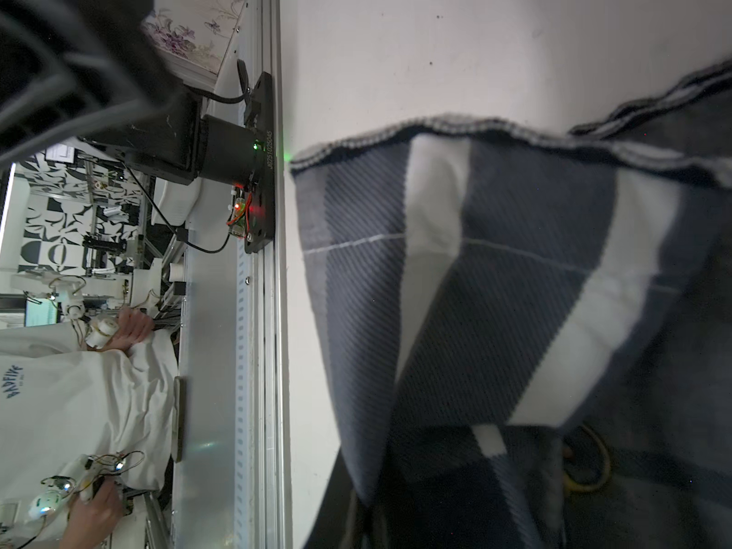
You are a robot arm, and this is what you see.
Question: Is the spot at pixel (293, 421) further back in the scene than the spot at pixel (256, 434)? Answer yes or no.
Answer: no

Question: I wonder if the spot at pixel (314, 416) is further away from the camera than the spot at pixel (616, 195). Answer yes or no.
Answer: yes

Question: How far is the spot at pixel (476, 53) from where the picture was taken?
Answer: ~0.14 metres

